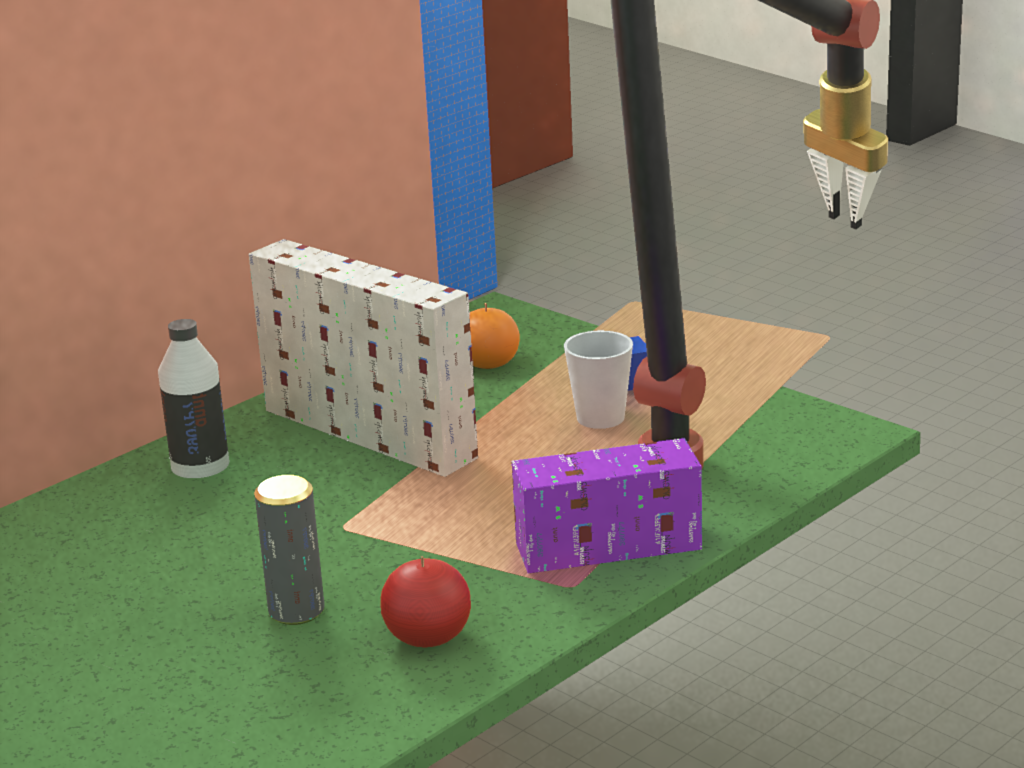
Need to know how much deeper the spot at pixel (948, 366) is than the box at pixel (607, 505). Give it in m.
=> Measured from the camera, the spot at pixel (948, 366) sits behind the box at pixel (607, 505) by 1.99 m.
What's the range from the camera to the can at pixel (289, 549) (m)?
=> The can at pixel (289, 549) appears at a camera distance of 1.81 m.
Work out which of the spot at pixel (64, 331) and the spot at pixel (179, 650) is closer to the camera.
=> In this photo, of the spot at pixel (64, 331) and the spot at pixel (179, 650), the one closer to the camera is the spot at pixel (179, 650).
